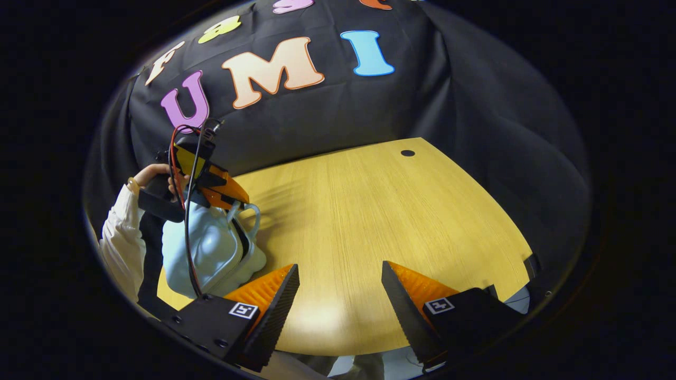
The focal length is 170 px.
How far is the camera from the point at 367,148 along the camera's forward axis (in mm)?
689

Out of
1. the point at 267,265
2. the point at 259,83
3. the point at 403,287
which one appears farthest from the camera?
the point at 259,83

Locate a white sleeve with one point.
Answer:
[121,237]

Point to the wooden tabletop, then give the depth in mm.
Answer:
(380, 221), 384 mm

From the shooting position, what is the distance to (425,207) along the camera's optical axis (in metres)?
0.386

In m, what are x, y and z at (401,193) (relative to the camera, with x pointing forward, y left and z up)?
(0.447, -0.173, 0.007)

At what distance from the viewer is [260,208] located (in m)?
0.507

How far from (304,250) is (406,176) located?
38.5 centimetres

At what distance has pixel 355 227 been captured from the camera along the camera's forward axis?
0.384 metres

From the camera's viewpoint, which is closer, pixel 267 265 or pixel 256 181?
pixel 267 265

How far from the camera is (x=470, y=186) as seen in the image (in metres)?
0.398

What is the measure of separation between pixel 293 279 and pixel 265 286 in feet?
0.106

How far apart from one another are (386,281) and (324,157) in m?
0.639

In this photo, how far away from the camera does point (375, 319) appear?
0.206 m

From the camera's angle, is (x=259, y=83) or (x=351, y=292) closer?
(x=351, y=292)

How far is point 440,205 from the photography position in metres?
0.379

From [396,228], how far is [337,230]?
13.6 cm

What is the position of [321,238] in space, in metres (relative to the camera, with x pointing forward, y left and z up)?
(0.376, 0.038, -0.110)

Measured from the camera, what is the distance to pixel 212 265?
200 mm
